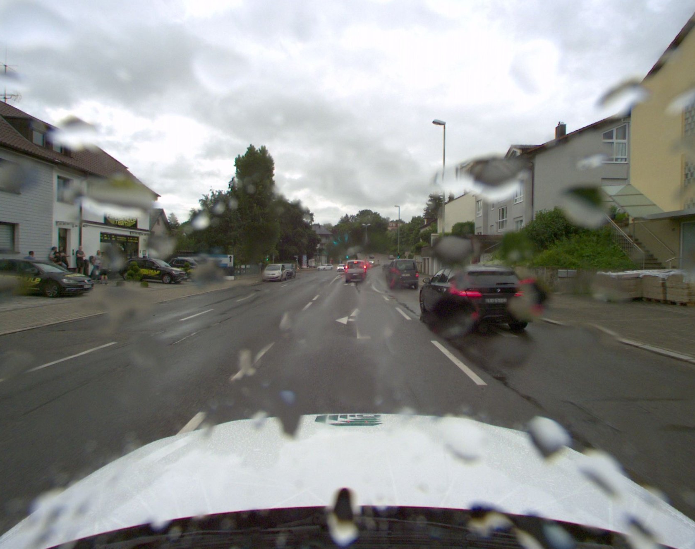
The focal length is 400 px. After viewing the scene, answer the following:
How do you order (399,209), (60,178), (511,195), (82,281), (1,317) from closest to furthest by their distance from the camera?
(1,317) → (82,281) → (60,178) → (511,195) → (399,209)

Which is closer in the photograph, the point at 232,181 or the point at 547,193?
the point at 547,193

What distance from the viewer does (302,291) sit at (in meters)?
22.7

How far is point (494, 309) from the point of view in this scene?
8.24m

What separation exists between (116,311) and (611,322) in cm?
1436

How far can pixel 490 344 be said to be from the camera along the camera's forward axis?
316 inches

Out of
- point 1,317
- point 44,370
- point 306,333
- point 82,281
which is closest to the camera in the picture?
point 44,370

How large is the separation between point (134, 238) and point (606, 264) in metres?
29.7

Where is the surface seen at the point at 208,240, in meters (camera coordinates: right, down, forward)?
(-12.84, -3.11, 36.62)

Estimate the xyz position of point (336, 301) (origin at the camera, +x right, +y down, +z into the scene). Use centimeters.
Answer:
(-47, 108, 1620)

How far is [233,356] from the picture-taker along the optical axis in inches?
261

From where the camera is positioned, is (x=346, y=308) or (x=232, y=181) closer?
(x=346, y=308)

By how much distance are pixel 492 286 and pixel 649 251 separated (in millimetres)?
14890

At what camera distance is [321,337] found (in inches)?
329

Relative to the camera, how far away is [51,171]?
21045 mm

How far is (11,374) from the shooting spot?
18.6ft

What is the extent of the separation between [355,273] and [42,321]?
2408 cm

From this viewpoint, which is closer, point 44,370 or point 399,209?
point 44,370

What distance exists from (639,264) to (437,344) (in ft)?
48.5

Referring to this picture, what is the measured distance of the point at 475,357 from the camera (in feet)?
27.0

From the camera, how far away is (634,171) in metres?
19.6

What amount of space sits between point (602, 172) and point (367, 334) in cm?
2964

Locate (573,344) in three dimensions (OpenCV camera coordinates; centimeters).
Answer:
(428, 130, 773)
